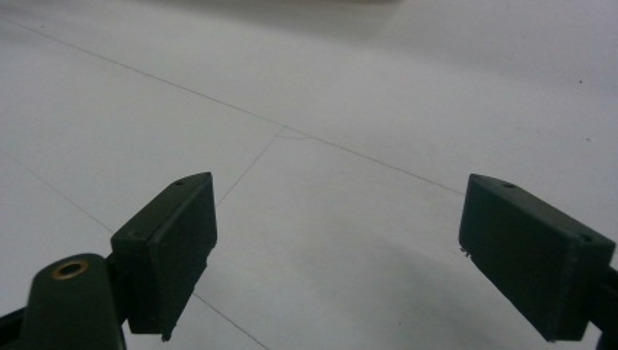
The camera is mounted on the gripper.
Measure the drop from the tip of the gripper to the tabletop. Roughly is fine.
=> 0.03 m
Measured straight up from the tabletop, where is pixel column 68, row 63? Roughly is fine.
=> 0.00 m
